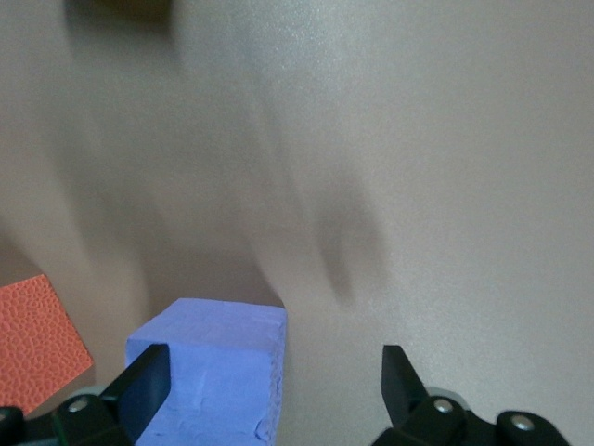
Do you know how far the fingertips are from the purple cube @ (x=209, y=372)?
approx. 0.034 metres
